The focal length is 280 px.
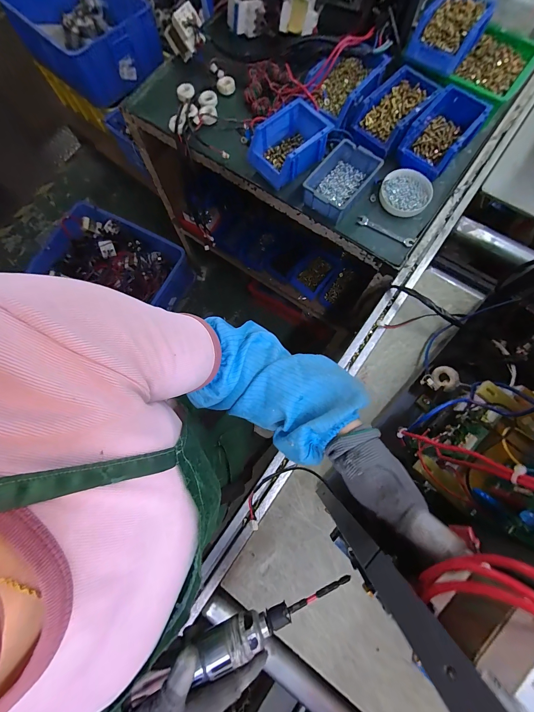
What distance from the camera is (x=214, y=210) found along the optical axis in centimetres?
102.6

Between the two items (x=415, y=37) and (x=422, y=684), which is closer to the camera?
(x=422, y=684)

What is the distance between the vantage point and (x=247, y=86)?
2.282ft

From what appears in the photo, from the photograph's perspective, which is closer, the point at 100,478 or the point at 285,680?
the point at 100,478

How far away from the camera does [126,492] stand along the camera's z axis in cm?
18.8

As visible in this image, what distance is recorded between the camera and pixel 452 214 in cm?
62.1

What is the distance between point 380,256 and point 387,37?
1.637 ft

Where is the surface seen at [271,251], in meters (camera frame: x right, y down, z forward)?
(0.018, -0.380, 1.028)

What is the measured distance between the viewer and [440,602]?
0.594 ft

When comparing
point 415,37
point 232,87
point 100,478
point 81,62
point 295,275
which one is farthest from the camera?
point 81,62

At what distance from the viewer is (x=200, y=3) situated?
1.464m

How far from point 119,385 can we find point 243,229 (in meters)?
0.969

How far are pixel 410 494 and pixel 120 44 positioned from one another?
1922 mm

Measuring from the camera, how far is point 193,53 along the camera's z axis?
726mm

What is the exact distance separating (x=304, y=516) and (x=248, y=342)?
1.146 ft

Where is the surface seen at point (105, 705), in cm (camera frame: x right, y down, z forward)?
(-11.7, 25.3, 20.5)

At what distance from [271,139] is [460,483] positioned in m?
0.726

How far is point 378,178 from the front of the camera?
2.000ft

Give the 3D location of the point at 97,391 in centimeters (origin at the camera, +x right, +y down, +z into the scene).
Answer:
(-9.8, 2.0, 16.3)

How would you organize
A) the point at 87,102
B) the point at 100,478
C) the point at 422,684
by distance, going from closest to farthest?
1. the point at 100,478
2. the point at 422,684
3. the point at 87,102

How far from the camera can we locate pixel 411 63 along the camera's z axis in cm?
60.1

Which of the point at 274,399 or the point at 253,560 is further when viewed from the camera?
the point at 253,560

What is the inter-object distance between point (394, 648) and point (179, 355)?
558 mm
